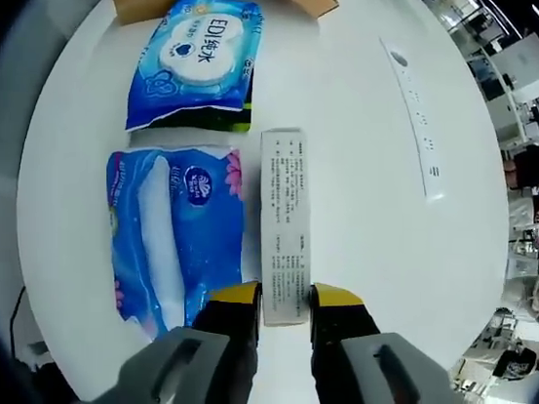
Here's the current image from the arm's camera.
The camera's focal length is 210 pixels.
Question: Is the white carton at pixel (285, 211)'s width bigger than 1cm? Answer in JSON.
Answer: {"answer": true}

